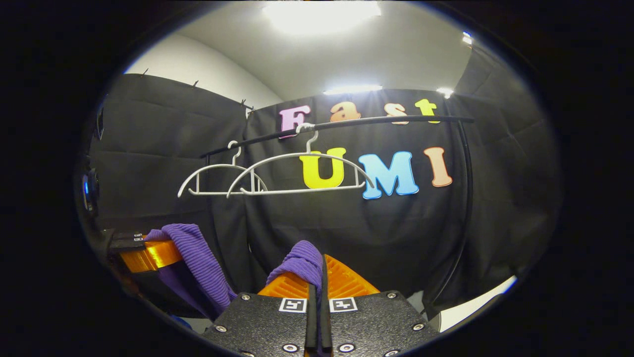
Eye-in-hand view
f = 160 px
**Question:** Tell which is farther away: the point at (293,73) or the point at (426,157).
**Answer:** The point at (293,73)

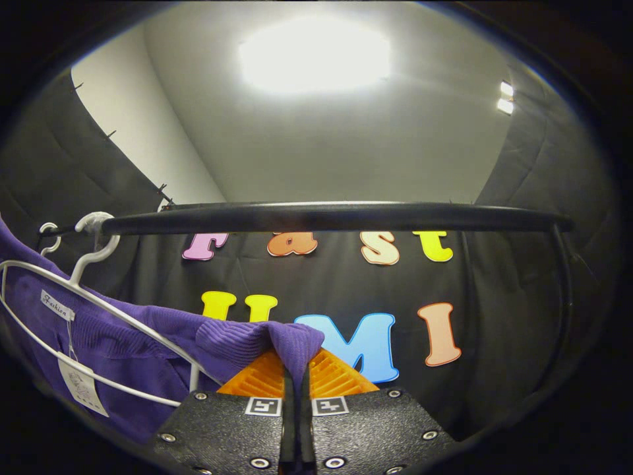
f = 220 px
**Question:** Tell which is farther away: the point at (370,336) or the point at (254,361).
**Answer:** The point at (370,336)

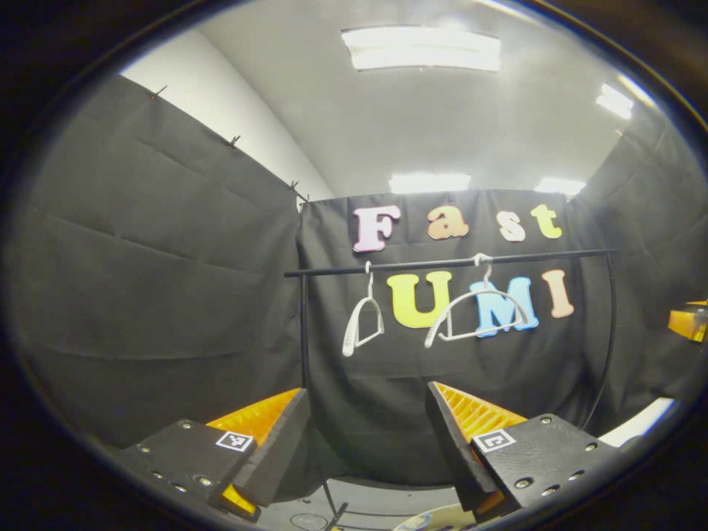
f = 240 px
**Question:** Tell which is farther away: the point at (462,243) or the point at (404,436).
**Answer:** The point at (462,243)

